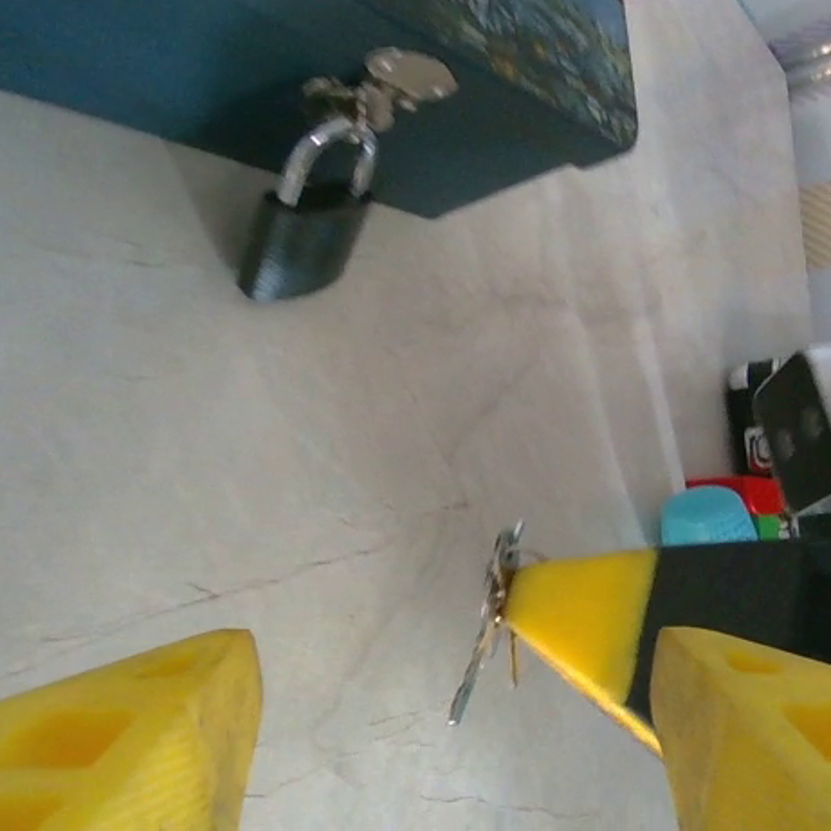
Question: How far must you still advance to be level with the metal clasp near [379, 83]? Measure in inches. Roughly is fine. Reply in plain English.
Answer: Depth-wise, along the approach, the metal clasp near [379, 83] lies in front of the fingers by 4 inches.

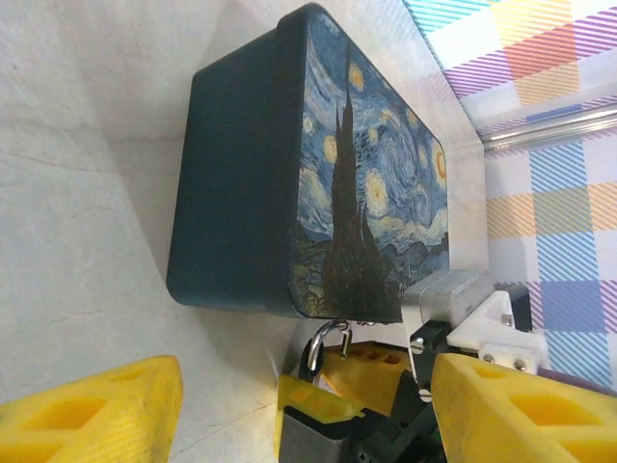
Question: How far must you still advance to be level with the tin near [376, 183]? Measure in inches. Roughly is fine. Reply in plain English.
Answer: Depth-wise, along the approach, the tin near [376, 183] lies in front of the fingers by 4 inches.

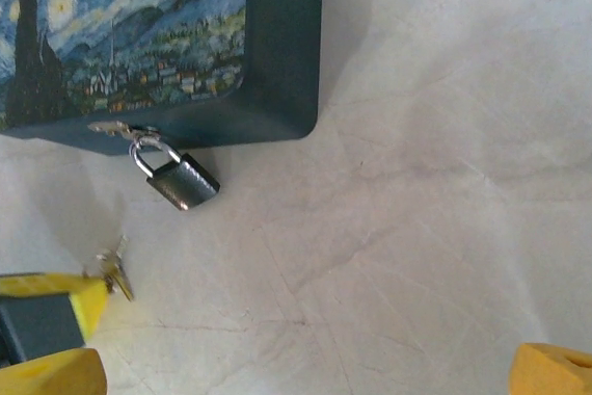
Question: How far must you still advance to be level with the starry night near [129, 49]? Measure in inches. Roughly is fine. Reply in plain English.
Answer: Depth-wise, along the approach, the starry night near [129, 49] lies in front of the fingers by 5 inches.

